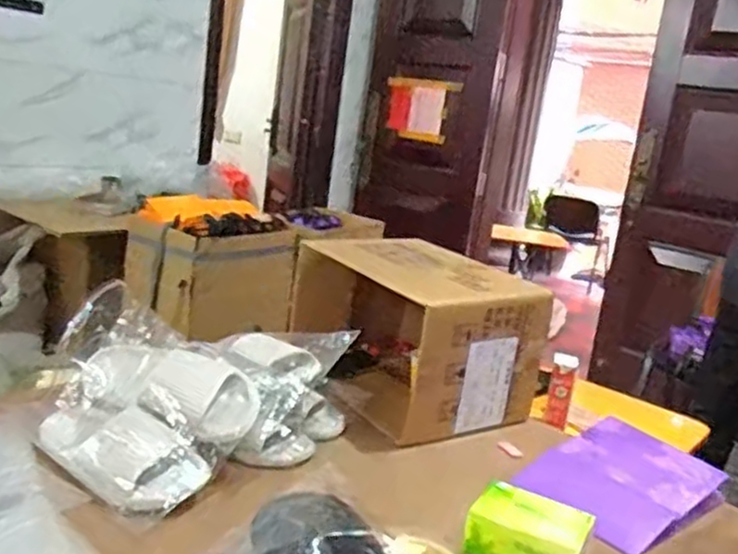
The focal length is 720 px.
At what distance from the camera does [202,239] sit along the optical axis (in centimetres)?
211.2

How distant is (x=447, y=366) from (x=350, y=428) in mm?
183

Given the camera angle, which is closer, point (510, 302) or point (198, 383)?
point (198, 383)

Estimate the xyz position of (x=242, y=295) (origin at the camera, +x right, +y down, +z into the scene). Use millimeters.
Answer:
(-362, 52, 2075)

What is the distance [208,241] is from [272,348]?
1.123 metres

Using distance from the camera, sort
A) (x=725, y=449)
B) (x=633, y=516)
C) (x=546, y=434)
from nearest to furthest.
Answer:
(x=633, y=516)
(x=546, y=434)
(x=725, y=449)

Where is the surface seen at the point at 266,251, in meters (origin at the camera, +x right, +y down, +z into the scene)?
(-0.306, -0.076, 2.164)

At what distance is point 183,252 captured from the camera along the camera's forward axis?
2094mm

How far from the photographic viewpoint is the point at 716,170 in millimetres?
2573

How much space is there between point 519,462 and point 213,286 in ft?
4.058

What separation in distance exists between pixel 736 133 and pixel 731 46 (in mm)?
324

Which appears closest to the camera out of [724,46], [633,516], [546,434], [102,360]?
[633,516]

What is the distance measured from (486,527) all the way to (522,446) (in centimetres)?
32.3

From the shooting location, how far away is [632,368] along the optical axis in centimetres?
278.5

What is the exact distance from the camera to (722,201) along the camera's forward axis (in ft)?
8.473

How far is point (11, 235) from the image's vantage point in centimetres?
234.9

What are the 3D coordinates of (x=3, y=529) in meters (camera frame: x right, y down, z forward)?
(-0.377, 0.260, 0.753)

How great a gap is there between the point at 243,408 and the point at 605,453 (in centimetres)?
53.2

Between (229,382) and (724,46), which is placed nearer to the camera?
(229,382)

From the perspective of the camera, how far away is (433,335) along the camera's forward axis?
1.052m

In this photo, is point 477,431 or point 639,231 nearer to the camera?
point 477,431

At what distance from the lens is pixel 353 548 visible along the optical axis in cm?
69.4

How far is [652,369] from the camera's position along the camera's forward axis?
2.465m
